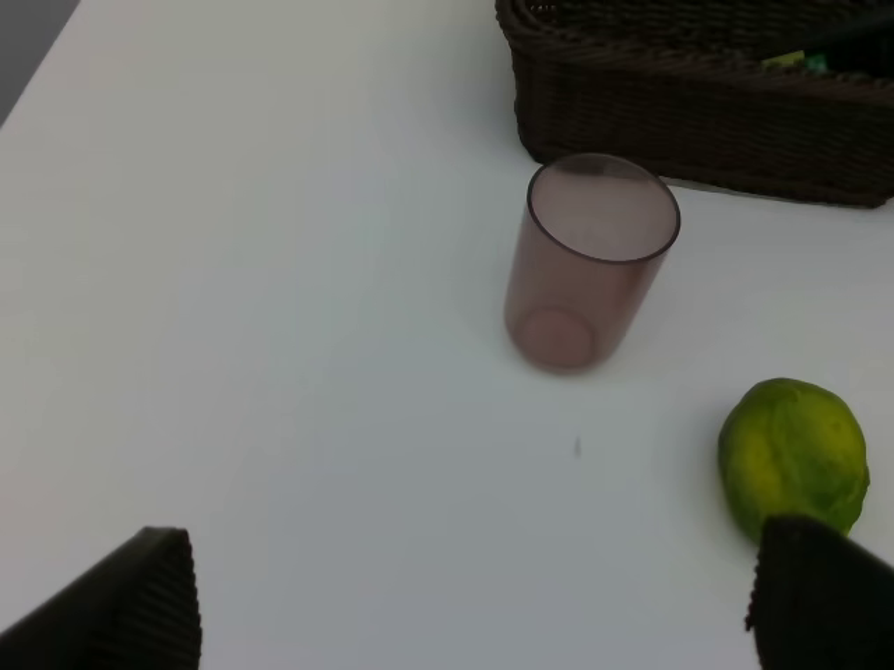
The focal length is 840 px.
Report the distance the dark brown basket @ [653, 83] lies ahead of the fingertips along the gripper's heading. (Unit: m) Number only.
0.373

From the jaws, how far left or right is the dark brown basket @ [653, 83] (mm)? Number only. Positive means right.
105

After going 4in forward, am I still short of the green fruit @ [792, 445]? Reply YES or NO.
YES

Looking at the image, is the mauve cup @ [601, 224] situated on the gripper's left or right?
right

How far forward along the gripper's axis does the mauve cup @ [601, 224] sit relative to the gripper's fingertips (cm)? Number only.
29.2

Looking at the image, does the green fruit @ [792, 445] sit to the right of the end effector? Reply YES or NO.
YES

